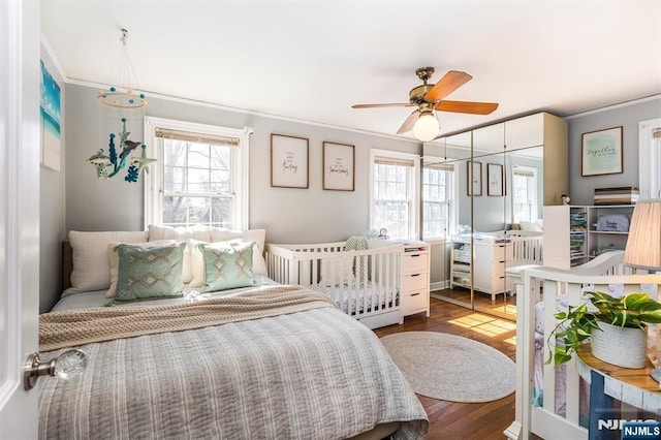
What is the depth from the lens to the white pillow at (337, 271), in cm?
306.6
